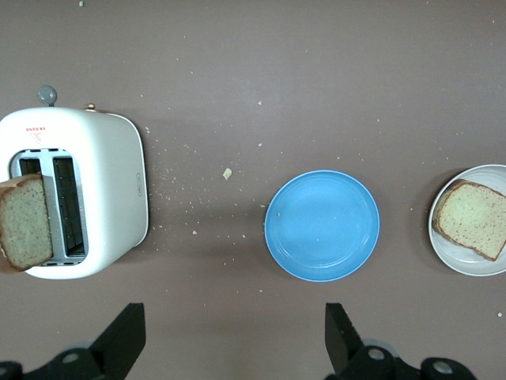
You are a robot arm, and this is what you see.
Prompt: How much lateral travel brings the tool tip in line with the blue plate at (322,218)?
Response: Right by 12.8 centimeters

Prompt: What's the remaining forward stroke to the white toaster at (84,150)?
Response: Around 21.7 centimeters

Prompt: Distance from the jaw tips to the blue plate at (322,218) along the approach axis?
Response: Around 37.9 centimeters

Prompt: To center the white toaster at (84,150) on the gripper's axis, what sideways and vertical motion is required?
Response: Left by 19.9 centimeters, up by 9.6 centimeters

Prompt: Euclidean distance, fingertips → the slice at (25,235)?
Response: Around 31.5 centimeters

